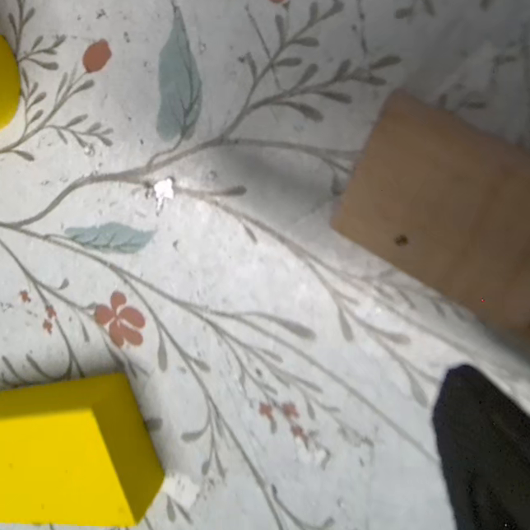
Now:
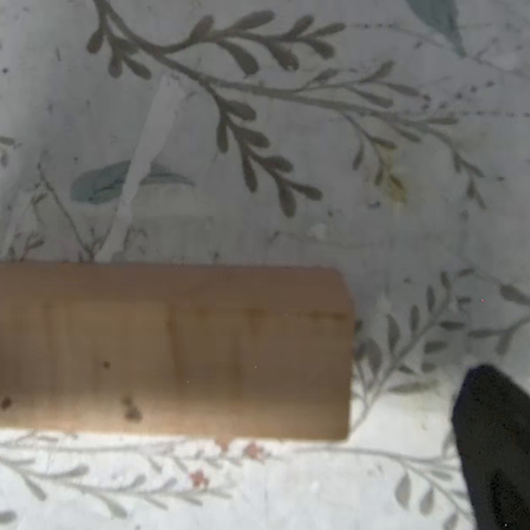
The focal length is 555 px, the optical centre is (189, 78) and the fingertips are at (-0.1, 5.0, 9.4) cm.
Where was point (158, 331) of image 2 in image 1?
out of view
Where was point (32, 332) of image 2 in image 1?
[470, 189]
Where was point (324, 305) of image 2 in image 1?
out of view
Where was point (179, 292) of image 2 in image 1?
out of view
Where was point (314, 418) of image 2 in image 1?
out of view
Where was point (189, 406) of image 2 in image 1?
out of view
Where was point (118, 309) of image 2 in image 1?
out of view
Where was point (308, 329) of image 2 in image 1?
out of view
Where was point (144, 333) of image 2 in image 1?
out of view
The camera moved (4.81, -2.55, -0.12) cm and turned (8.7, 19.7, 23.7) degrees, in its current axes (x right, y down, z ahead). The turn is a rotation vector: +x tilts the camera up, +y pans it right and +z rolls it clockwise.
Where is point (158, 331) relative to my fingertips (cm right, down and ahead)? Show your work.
Match in image 1: out of view, so can't triangulate
Depth by eye ≈ 10.0 cm
Right of the camera ≈ -0.6 cm
Down from the camera ≈ 4.3 cm
From the fingertips = (right, down, depth) - fingertips = (-0.6, 4.3, 10.0) - (-0.1, 5.0, 9.4) = (-0.5, -0.7, 0.6) cm
If I closed now, would that point be between the fingertips? maybe
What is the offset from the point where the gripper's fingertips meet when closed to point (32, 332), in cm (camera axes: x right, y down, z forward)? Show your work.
Match in image 1: (470, 189)
Lens distortion: small
Corrected for the turn = (470, 189) rotated by (-8.7, -19.7, -23.7) degrees = (302, 184)
Disparity in x = 302 - 32 = 270 px
Pixels from centre = 302 - 189 = 113 px
Depth = (focal length · move right - pixels from centre · move ahead) / disparity = (555 · 4.81 - 113 · (-0.12)) / 270 = (2669.55 - (-13.56)) / 270 = 2683.11 / 270 = 9.9 cm
Right of the camera ≈ -2.8 cm
Down from the camera ≈ 4.3 cm
From the fingertips = (right, down, depth) - fingertips = (-2.8, 4.3, 9.9) - (-0.1, 5.0, 9.4) = (-2.7, -0.7, 0.5) cm
If I closed now, would that point be between the fingertips? maybe
